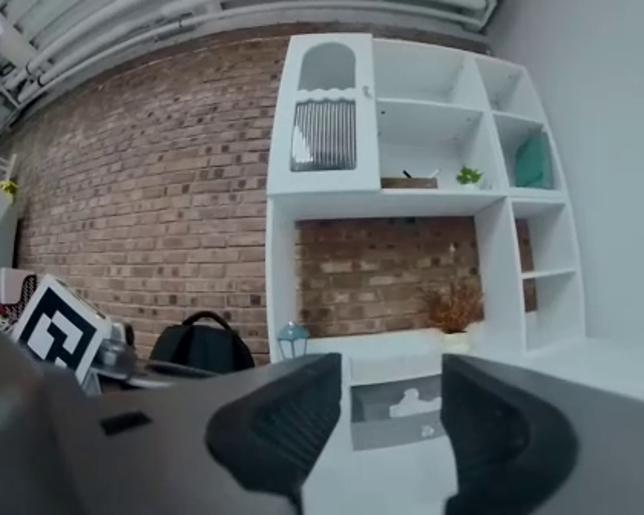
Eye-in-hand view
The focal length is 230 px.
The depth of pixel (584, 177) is 44 cm.
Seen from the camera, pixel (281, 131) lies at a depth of 62 cm.
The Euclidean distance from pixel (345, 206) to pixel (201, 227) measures 63 cm.
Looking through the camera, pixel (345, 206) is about 70 cm away.
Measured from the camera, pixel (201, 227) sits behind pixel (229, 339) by 33 cm.
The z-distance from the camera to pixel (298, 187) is 60 cm.
